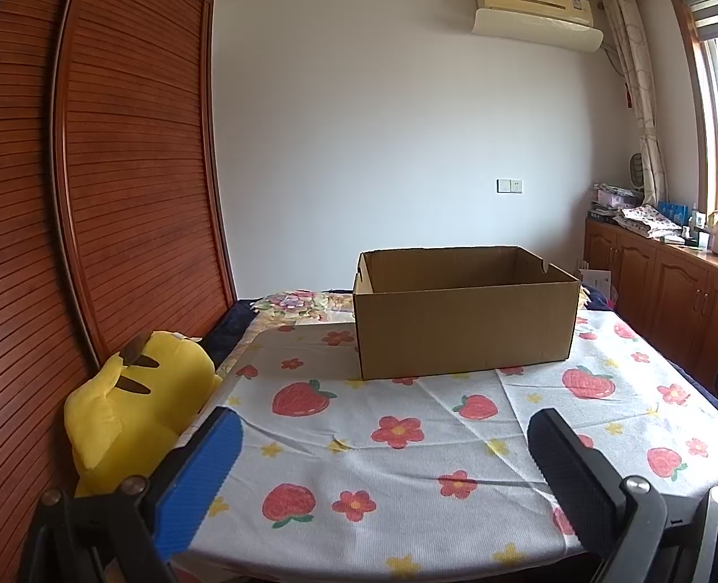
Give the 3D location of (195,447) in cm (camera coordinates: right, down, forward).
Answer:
(-4.6, 4.2, 8.2)

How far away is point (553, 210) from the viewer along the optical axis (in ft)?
6.590

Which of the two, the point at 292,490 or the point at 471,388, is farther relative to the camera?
the point at 471,388

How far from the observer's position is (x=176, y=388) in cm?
59.0

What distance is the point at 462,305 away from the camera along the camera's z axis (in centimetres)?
41.1

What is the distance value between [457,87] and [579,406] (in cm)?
207.3

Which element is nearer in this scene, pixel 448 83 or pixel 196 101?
pixel 196 101

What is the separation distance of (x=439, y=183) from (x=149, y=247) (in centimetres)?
171.2

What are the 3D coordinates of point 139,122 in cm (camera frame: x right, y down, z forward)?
(-60.6, -46.4, 72.2)

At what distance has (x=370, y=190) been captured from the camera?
2101 mm

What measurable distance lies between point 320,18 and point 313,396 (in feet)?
7.555

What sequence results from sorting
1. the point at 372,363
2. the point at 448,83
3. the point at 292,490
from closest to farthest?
the point at 292,490
the point at 372,363
the point at 448,83

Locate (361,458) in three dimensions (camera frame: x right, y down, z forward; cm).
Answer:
(0.0, 16.5, 31.6)

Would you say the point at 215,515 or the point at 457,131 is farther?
the point at 457,131

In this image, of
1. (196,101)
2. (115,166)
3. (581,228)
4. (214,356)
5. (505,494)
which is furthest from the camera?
(581,228)

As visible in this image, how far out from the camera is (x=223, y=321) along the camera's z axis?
1158 mm

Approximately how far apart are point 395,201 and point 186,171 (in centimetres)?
137.7

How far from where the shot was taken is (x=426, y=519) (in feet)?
0.775

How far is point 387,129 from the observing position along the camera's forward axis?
1959 mm

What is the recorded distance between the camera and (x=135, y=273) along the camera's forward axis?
0.753 m

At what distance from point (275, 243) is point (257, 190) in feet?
1.252

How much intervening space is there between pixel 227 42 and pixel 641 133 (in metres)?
2.732

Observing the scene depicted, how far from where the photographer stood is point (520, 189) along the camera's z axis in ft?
6.547
